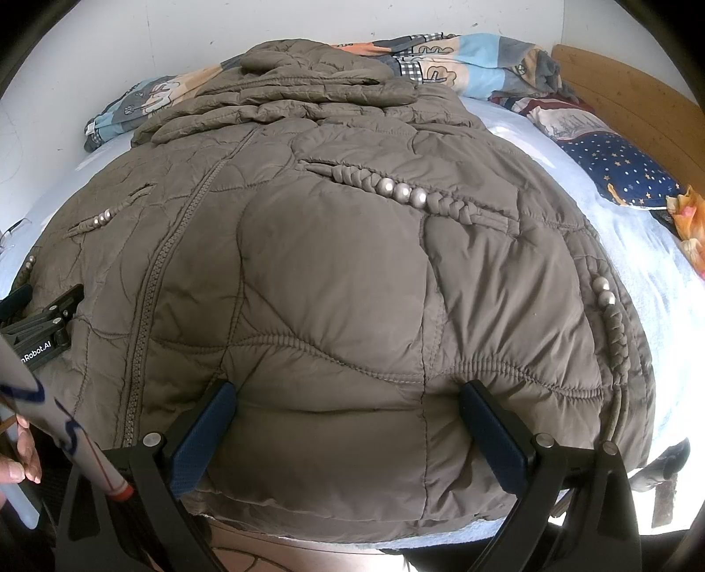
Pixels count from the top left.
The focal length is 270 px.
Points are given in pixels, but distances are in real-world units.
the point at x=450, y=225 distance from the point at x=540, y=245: 5.2 cm
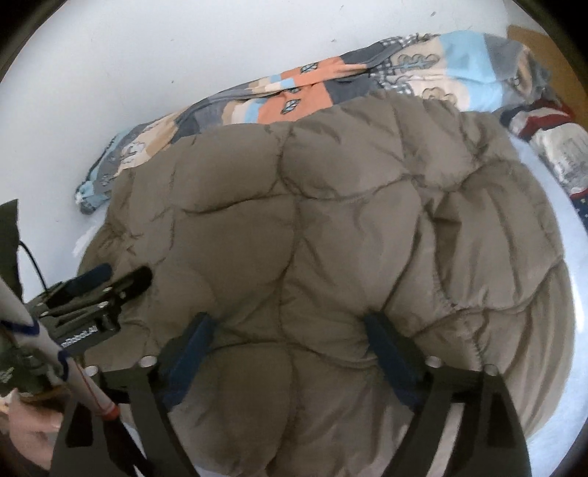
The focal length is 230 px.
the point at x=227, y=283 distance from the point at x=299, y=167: 8.9 cm
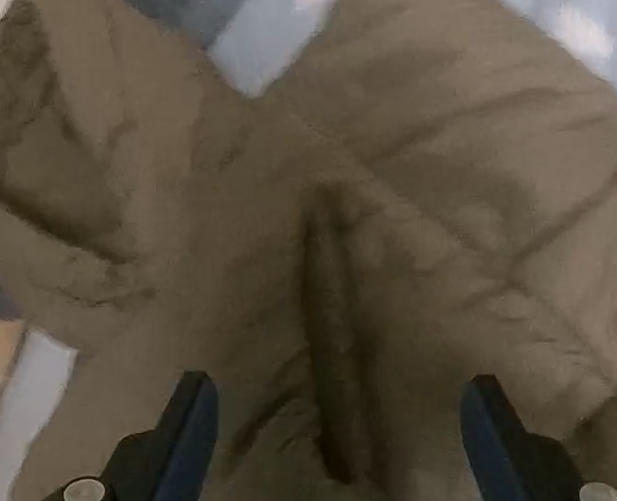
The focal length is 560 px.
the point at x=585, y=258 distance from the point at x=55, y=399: 55.4 cm
